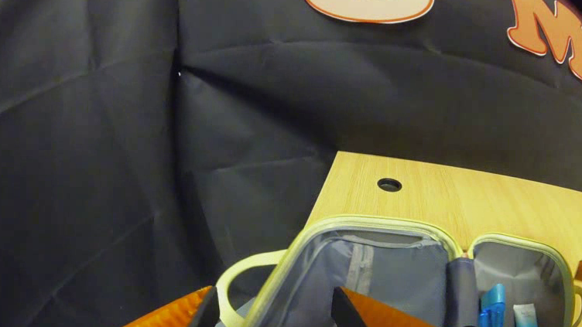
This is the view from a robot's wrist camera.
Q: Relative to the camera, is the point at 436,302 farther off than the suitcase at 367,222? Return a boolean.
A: false
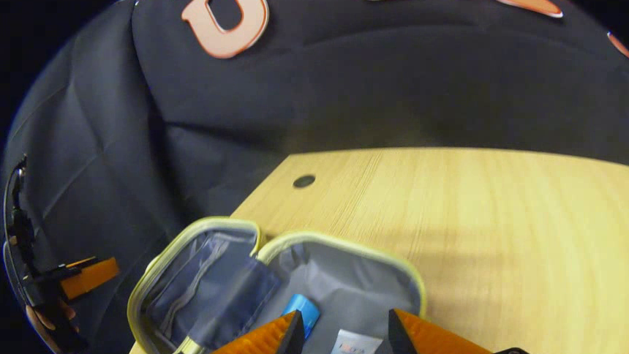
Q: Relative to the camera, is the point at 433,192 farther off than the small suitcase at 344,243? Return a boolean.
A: true
